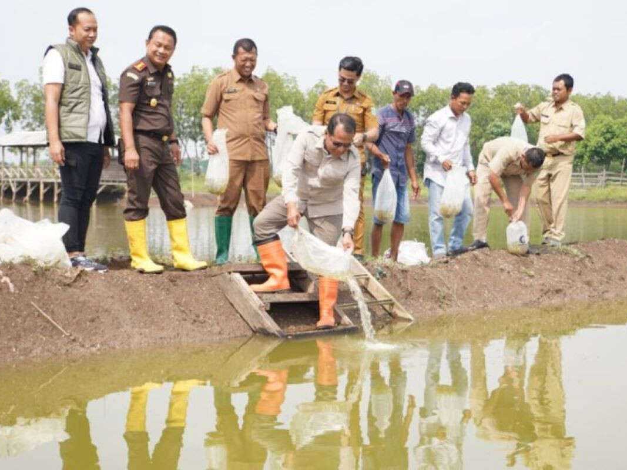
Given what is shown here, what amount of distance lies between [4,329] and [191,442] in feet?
6.95

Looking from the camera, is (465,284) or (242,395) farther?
(465,284)

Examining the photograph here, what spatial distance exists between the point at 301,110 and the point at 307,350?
44.1 meters

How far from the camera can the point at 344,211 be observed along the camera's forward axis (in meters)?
5.52

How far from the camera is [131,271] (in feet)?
18.7

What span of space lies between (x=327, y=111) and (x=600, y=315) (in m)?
3.13

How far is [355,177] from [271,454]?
283cm

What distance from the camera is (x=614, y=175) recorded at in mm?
43597

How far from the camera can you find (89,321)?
5048 millimetres

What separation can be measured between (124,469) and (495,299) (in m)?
4.82

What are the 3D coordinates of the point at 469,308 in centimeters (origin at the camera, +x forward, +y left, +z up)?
(685, -146, -68)

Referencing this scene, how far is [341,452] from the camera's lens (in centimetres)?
320

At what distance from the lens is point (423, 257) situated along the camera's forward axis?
7.31 m

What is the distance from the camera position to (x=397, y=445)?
3.32 m

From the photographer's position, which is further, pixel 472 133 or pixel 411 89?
pixel 472 133

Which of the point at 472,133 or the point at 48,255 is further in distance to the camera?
the point at 472,133

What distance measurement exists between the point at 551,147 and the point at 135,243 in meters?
4.83

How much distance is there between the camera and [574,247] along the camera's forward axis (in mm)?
8578

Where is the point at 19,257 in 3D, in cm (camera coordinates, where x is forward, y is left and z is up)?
(532, 216, -16)

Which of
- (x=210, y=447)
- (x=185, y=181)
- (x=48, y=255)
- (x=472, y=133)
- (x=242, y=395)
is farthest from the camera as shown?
(x=472, y=133)

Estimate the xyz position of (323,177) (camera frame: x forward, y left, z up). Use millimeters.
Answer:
(5514, -75, 433)

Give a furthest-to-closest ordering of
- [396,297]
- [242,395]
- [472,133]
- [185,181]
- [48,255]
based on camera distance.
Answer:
1. [472,133]
2. [185,181]
3. [396,297]
4. [48,255]
5. [242,395]

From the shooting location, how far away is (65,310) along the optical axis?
16.6 ft
